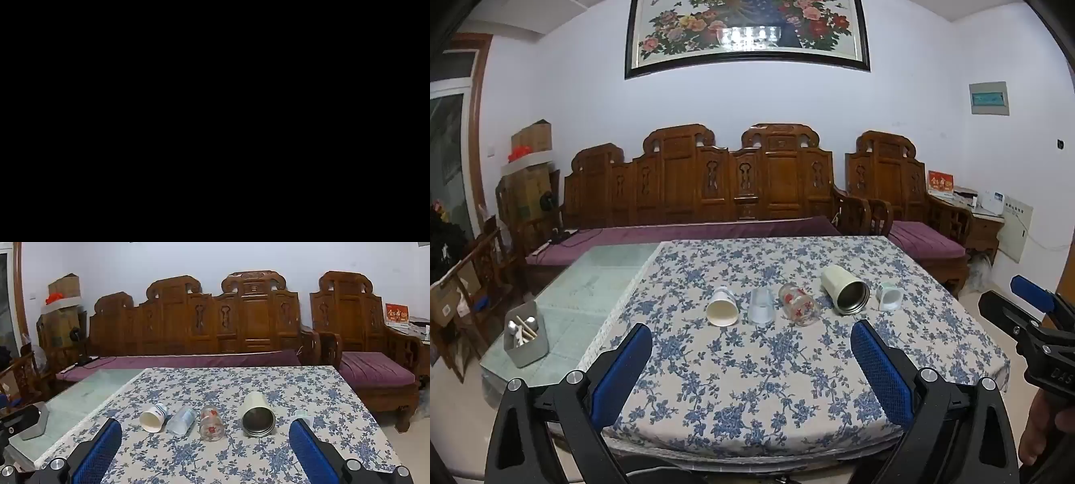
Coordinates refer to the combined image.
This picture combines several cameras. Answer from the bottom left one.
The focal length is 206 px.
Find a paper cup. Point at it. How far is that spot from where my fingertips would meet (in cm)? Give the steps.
Where the fingertips would meet: pixel (206, 420), depth ≈ 12.9 cm
Paper cup: pixel (152, 418), depth ≈ 55.8 cm
Forward = object depth - fingertip depth = 55.8 - 12.9 = 42.9 cm
Right of the fingertips ≈ -15.0 cm
Down from the fingertips ≈ 11.8 cm
Total distance = sqrt(forward^2 + right^2 + down^2) = sqrt(42.9^2 + (-15.0)^2 + 11.8^2) = 47.0 cm
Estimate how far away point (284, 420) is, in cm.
55.4
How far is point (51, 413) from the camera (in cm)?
70.1
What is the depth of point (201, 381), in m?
0.89
